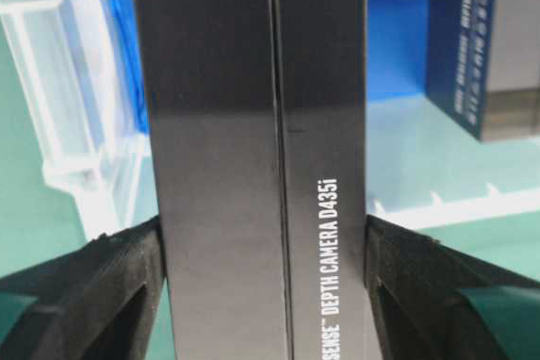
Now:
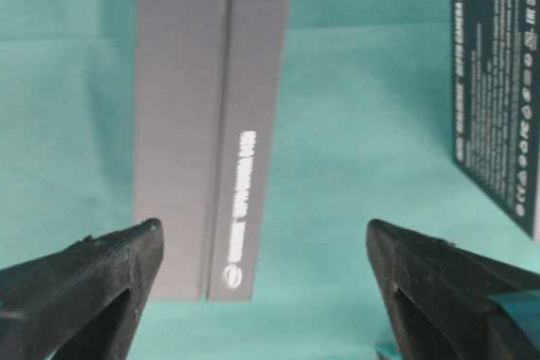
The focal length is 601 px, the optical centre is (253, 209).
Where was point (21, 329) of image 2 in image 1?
on the gripper
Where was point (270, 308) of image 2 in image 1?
out of view
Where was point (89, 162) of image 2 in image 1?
out of view
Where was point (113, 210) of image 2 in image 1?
out of view
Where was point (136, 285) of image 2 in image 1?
on the gripper
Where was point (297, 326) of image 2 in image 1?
out of view
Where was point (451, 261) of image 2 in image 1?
on the gripper
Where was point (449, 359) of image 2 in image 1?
on the gripper
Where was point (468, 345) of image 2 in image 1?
on the gripper
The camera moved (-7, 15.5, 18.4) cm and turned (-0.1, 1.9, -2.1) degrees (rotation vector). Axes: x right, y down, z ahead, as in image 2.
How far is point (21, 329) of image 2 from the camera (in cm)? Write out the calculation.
Same point in image 1: it moves with the camera, so can't triangulate
Depth ≈ 9.2 cm
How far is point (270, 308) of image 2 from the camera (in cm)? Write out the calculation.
Same point in image 1: out of view, so can't triangulate
Depth ≈ 38.8 cm
